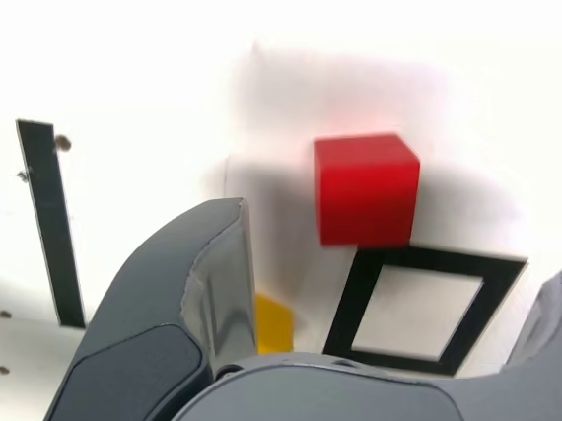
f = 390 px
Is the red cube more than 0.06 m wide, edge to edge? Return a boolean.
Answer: false
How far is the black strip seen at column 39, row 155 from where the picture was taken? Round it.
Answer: 0.21 m
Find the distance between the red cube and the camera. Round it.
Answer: 0.16 m
